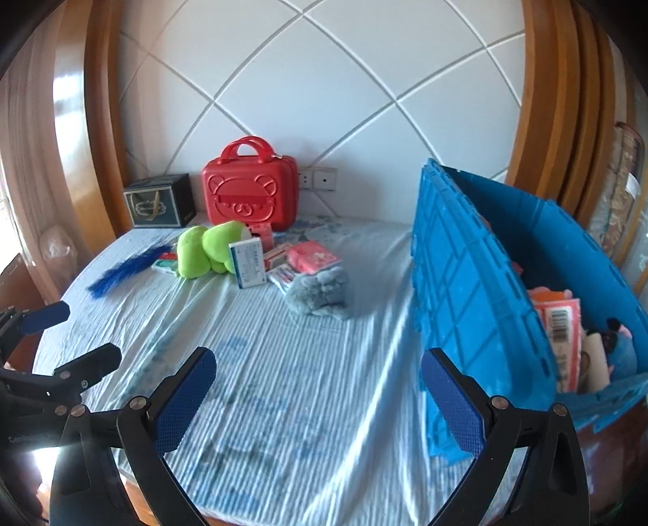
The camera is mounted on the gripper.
[request] How far back from the lens is the spot at (364, 179) in millimeters?
[reply] 790 millimetres
[request] How far back from the lens is the spot at (175, 205) in millimeters?
[reply] 745 millimetres
[request] How far back from the lens is the spot at (501, 305) in millimeters?
[reply] 165 millimetres
[request] How far back from the lens is the spot at (330, 184) in millimeters?
[reply] 808 millimetres
[request] How far back from the lens is the spot at (348, 342) in millimeters?
[reply] 478 millimetres
[request] How far back from the lens is the spot at (220, 196) in millimeters?
[reply] 694 millimetres
[request] How far does the spot at (391, 478) lie from the point of view of this shot in millimeters?
[reply] 273 millimetres
[request] Calculate the distance from the spot at (364, 179) to the spot at (391, 478). Use millimeters.
[reply] 818 millimetres
